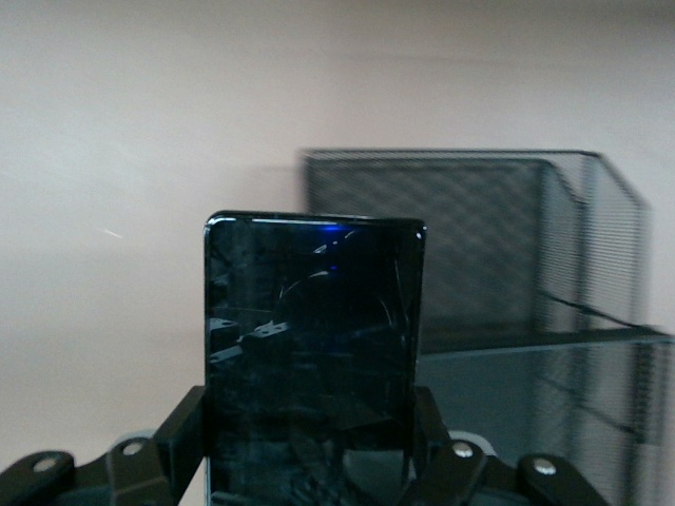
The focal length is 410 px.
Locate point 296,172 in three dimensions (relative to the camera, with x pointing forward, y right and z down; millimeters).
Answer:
(374, -40, -76)

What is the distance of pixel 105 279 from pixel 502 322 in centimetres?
38.2

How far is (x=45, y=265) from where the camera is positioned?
1.172 feet

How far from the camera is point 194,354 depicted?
0.382 meters

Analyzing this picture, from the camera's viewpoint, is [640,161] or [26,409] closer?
[26,409]

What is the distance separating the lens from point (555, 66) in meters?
0.392

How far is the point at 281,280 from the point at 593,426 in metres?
0.334

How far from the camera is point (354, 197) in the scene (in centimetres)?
38.0

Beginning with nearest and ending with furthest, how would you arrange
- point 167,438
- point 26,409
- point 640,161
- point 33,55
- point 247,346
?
point 167,438 → point 247,346 → point 33,55 → point 26,409 → point 640,161

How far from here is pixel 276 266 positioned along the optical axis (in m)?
0.135

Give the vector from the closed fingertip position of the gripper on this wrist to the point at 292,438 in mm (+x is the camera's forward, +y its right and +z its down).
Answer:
(-22, -6, 4)

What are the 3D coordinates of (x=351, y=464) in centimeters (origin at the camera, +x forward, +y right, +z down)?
(14.2, 0.4, 7.4)

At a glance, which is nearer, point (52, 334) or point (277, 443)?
point (277, 443)

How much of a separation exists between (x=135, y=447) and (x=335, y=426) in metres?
0.063

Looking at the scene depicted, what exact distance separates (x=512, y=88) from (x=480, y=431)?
1.081 ft

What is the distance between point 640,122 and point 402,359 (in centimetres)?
42.8

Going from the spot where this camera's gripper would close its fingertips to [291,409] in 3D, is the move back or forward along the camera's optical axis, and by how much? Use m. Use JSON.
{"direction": "back", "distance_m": 0.023}

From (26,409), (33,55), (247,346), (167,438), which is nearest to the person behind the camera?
(167,438)

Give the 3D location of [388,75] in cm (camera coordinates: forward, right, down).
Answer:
(37.4, 4.5, -16.5)

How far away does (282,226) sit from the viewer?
133mm

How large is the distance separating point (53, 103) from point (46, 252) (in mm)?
128

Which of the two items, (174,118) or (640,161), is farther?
(640,161)

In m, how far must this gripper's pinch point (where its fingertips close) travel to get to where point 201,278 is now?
0.245

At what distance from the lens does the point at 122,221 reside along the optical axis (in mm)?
361

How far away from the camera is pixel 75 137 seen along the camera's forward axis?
0.348 meters

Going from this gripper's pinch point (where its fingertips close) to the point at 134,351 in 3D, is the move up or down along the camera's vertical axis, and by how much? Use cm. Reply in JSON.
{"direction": "down", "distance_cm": 3.0}

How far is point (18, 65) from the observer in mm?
337
